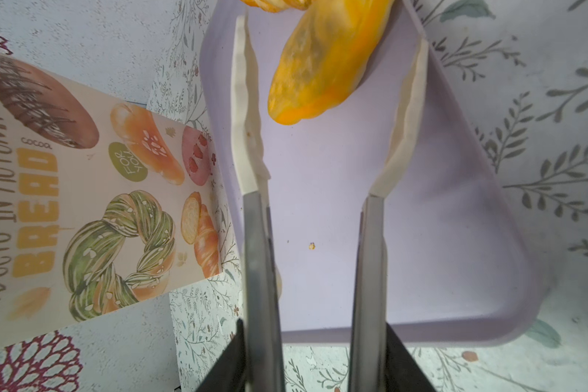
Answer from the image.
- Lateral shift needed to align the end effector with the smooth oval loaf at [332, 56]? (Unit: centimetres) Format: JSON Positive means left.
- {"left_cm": -1.1}
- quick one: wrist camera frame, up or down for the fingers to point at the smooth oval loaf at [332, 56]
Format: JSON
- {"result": "up"}
